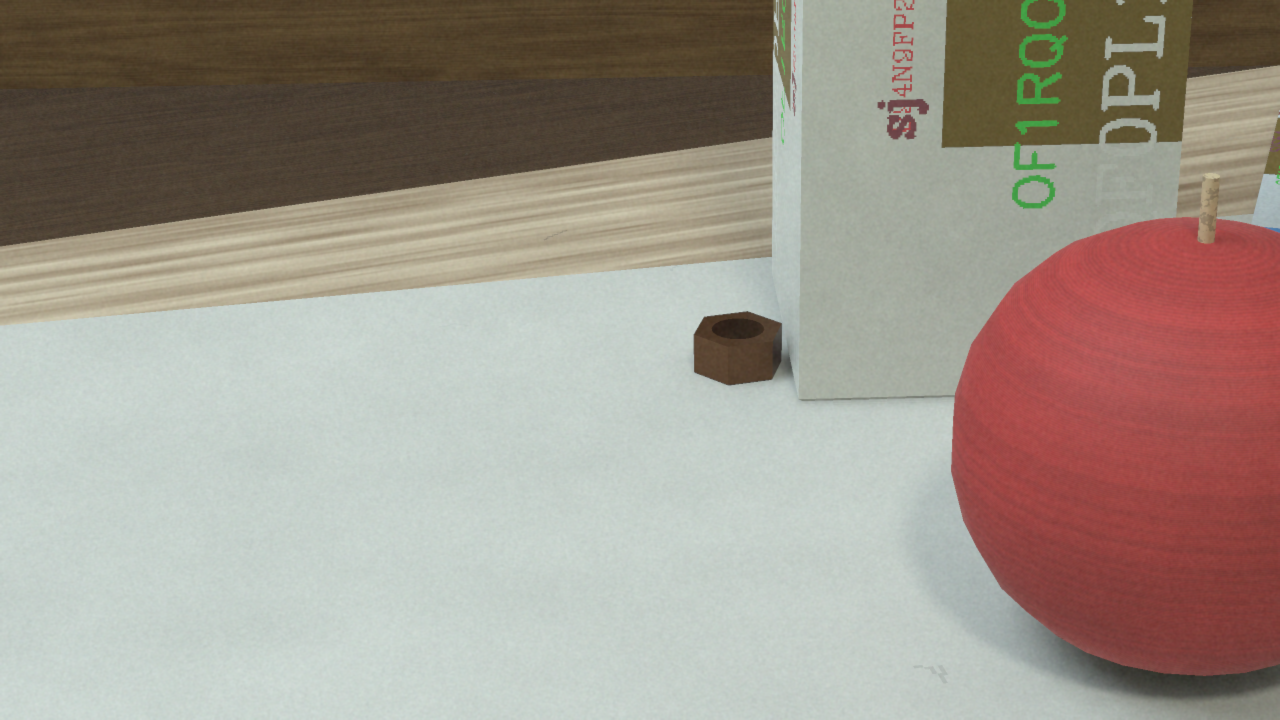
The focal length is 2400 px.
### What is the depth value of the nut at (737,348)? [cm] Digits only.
47.1

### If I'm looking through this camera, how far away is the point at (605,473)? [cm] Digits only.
44.0

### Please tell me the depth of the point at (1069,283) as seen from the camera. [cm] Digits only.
35.6

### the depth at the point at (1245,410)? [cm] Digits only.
33.5

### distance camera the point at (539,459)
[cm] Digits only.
44.6

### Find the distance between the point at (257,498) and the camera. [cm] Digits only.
43.3

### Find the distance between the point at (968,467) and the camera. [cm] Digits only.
36.2

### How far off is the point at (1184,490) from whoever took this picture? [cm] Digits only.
33.6

